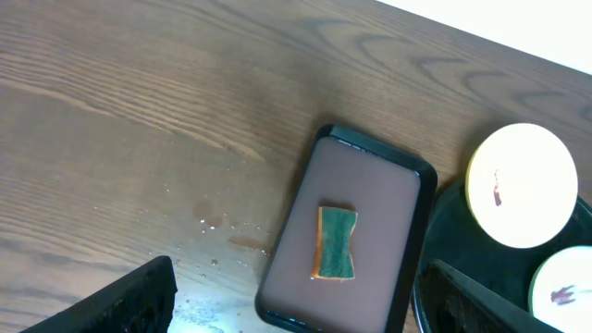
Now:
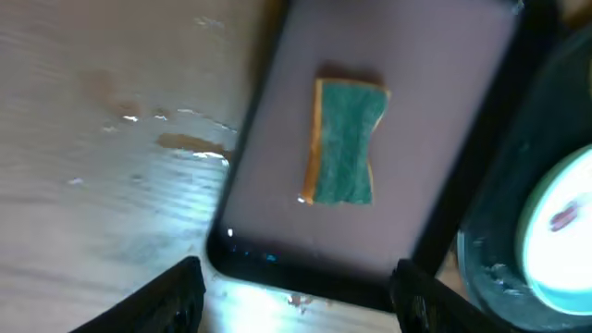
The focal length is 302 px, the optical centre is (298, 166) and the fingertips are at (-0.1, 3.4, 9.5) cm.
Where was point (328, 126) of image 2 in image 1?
[326, 231]
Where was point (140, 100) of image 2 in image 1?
[224, 217]
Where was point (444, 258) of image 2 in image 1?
[405, 315]
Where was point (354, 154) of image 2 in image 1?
[341, 246]
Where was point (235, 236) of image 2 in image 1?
[272, 303]
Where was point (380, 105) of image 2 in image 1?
[353, 220]
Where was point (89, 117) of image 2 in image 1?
[195, 226]
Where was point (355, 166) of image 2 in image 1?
[342, 254]
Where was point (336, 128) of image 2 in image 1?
[330, 231]
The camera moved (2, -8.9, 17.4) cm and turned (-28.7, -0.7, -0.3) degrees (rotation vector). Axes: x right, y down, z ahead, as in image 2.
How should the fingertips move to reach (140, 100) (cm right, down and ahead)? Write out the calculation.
Same point in image 1: (224, 217)
Lens distortion: small
With the camera's turn undone = (224, 217) rotated by (28.7, 0.7, 0.3) degrees = (225, 61)
Parallax in x = 225 - 140 = 85 px
Pixels from centre = 225 - 298 = -73 px
Depth = (focal length * move right - pixels from centre * move ahead) / parallax = (302 * 2 - (-73) * 17.4) / 85 = (604 - (-1270.2)) / 85 = 1874.2 / 85 = 22.0 cm
Right of the camera ≈ -11.7 cm
Down from the camera ≈ -4.9 cm
From the fingertips = (right, down, depth) - fingertips = (-11.7, -4.9, 22.0) - (-0.1, 3.4, 9.5) = (-11.6, -8.3, 12.5) cm
Would closing now pinch that exact spot? no
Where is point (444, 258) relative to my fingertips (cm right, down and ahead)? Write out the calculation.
Same point in image 1: (405, 315)
Lens distortion: small
With the camera's turn undone = (405, 315) rotated by (28.7, 0.7, 0.3) degrees = (398, 154)
Parallax in y = 154 - 258 = -104 px
Pixels from centre = 154 - 166 = -12 px
Depth = (focal length * move down - pixels from centre * move ahead) / parallax = (302 * (-8.9) - (-12) * 17.4) / (-104) = (-2687.8 - (-208.8)) / (-104) = -2479 / (-104) = 23.8 cm
Right of the camera = (x - centre x) * depth / focal length = (444 - 298) * 23.8 / 302 = 11.5 cm
Down from the camera = (y - centre y) * depth / focal length = (258 - 166) * 23.8 / 302 = 7.3 cm
From the fingertips = (right, down, depth) - fingertips = (11.5, 7.3, 23.8) - (-0.1, 3.4, 9.5) = (11.6, 3.9, 14.3) cm
Would closing now pinch that exact spot? no
